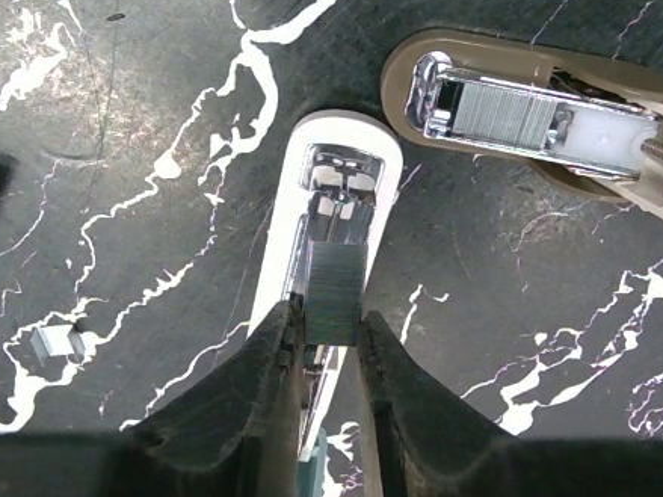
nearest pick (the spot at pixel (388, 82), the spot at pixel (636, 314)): The spot at pixel (388, 82).
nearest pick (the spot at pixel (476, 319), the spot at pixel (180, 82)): The spot at pixel (180, 82).
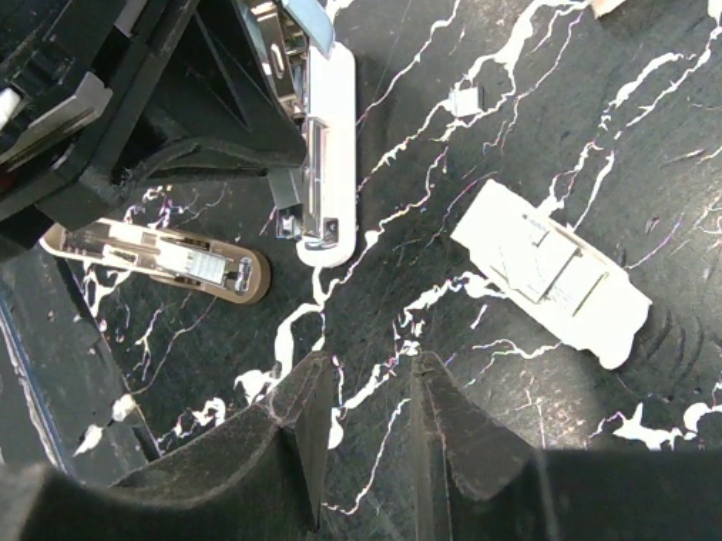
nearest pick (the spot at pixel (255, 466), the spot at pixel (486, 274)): The spot at pixel (255, 466).
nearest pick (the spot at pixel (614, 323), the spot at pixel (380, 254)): The spot at pixel (614, 323).
